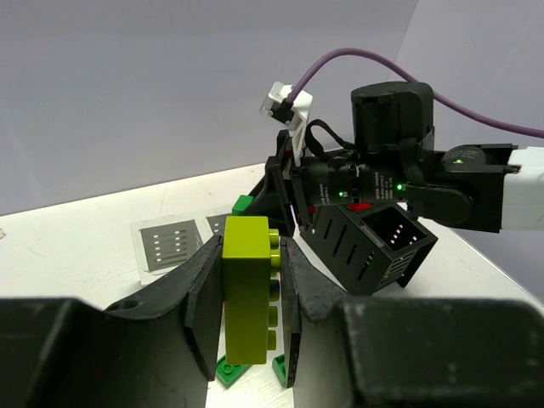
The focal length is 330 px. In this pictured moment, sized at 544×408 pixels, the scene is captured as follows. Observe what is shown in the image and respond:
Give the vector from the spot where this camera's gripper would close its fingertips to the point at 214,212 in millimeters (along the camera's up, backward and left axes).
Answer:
(8, -341, 69)

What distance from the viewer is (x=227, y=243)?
0.136 m

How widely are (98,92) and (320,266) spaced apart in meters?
0.486

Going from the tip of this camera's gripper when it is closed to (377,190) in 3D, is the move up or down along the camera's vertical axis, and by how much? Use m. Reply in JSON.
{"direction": "up", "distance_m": 0.033}

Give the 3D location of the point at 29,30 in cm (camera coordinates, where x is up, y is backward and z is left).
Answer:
(24.4, -45.5, 32.6)

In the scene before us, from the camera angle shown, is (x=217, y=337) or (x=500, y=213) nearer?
(x=217, y=337)

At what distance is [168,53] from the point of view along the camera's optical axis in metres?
0.562

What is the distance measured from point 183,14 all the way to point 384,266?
0.505 metres

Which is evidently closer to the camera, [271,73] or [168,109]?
[168,109]

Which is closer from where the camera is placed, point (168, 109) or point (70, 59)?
point (70, 59)

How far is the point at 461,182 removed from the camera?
0.283 metres

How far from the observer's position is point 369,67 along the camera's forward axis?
31.58 inches

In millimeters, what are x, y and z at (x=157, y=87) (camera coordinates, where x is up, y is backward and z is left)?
(213, -588, 191)

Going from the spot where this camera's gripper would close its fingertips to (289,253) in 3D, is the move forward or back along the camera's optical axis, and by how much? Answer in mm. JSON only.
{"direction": "back", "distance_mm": 31}

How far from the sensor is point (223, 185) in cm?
74.6

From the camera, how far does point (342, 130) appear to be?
2.958ft

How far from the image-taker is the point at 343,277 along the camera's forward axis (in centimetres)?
57.5

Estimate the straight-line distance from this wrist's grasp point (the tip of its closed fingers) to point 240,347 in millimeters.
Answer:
49

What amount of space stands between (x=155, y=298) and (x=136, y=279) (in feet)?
1.652

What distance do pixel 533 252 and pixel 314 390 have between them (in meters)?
0.784

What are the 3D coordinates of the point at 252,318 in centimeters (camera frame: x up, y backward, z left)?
(-4.8, -14.5, 0.6)

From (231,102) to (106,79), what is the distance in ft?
0.776

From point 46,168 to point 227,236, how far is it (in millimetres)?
584

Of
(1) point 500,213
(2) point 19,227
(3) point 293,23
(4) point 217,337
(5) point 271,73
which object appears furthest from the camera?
(5) point 271,73

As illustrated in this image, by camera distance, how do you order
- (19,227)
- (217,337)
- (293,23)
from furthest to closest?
1. (293,23)
2. (19,227)
3. (217,337)

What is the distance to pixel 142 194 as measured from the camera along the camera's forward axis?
2.257 feet

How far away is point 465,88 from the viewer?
2.285ft
